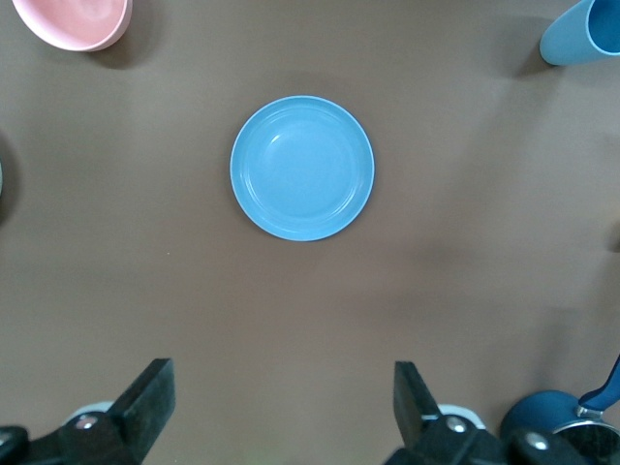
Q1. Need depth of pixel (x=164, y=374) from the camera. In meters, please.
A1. About 0.140 meters

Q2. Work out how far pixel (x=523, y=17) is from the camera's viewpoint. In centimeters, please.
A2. About 50.3 centimeters

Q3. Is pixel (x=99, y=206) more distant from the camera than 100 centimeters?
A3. No

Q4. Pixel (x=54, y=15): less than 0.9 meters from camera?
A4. Yes

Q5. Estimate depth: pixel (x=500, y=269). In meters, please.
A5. About 0.576 meters

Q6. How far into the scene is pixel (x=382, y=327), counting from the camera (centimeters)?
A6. About 59.3 centimeters

